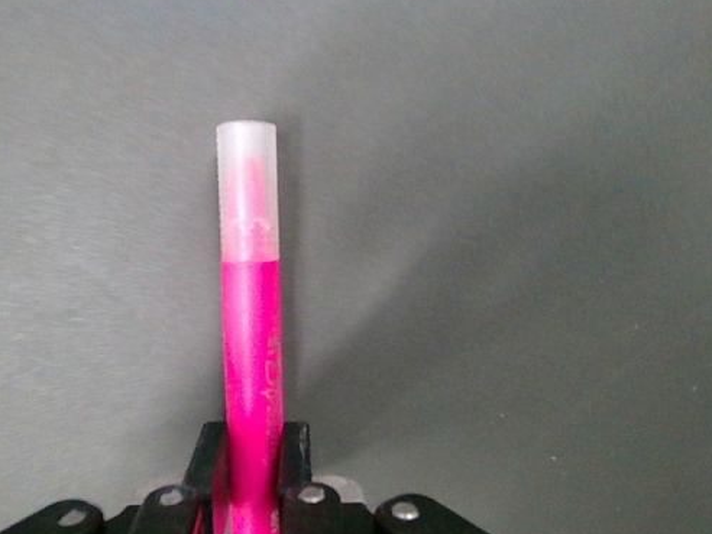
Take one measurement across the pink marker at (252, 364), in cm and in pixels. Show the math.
True size ≈ 1.5 cm
Opposite edges: (225, 365), (281, 364)
Size in pixels = √((281 − 225)² + (365 − 364)²) = 56 px
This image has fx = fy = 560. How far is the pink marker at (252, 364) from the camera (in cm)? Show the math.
Distance from the camera = focal length × true size ÷ size in pixels = 560 × 1.5 ÷ 56 = 15.0 cm
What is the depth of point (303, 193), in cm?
16.2
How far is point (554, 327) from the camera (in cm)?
17.0
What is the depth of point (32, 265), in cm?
16.0
